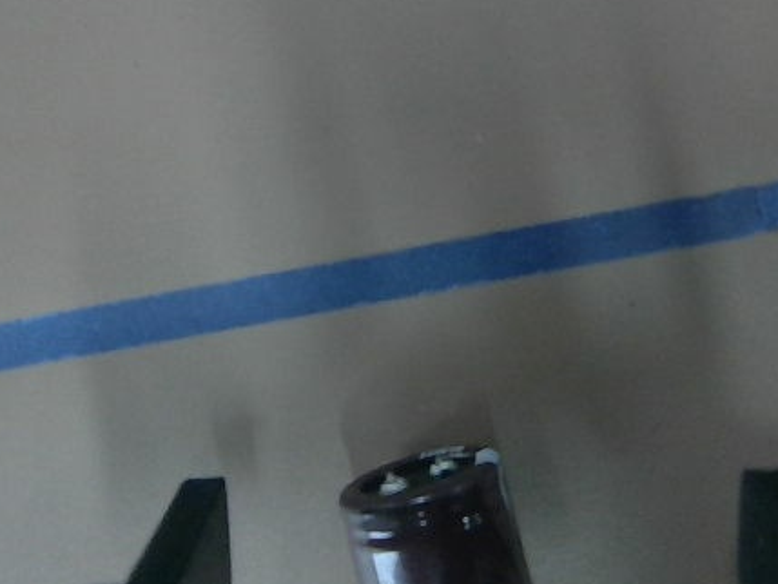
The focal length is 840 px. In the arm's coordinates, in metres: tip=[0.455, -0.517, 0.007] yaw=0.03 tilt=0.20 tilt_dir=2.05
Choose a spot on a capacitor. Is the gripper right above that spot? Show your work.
Capacitor: pixel (436, 539)
Spot straight below the gripper: (476, 494)
Gap right in the image ≈ -0.006 m
Gap up in the image ≈ -0.001 m
Image right, in the arm's axes = (cos(yaw), sin(yaw)) = (cos(0.03), sin(0.03)) = (1.000, 0.030)
Image up, in the arm's axes = (-sin(yaw), cos(yaw)) = (-0.030, 1.000)
Move = gap right × image right + gap up × image up = -0.006 × (1.000, 0.030) + (-0.001) × (-0.030, 1.000) = (-0.006, -0.001) m
New position = tip + move = (0.455, -0.517) + (-0.006, -0.001) = (0.449, -0.518) m
Length of the move = √((-0.006)² + (-0.001)²) = 0.006 m
Lined up (within 0.02 m)? 0.006 < 0.02, so yes
